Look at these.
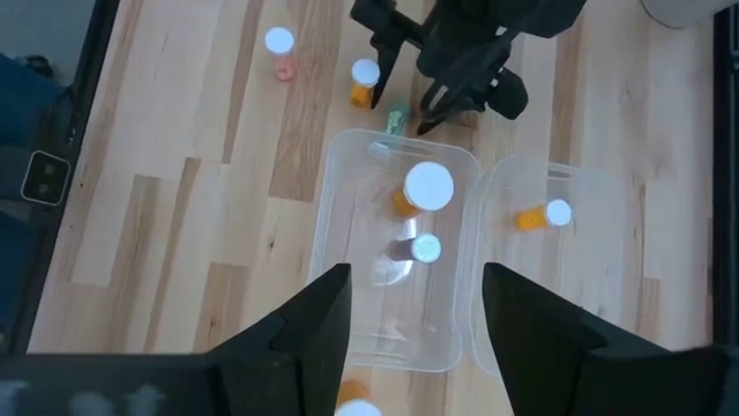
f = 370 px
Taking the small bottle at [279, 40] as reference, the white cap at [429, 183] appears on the right side in the photo.
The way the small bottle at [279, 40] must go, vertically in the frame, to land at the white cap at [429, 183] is down.
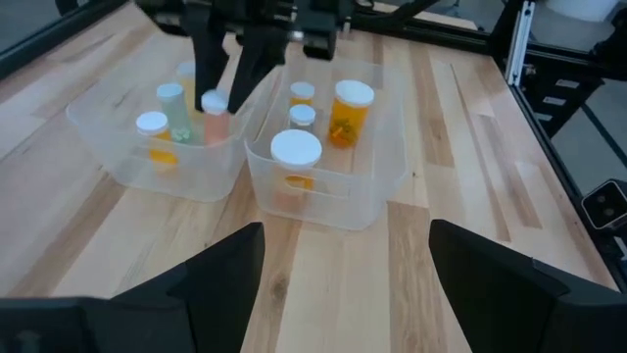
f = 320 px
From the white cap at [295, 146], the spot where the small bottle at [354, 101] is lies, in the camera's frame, 0.06 m right, 0.06 m up and 0.07 m forward.
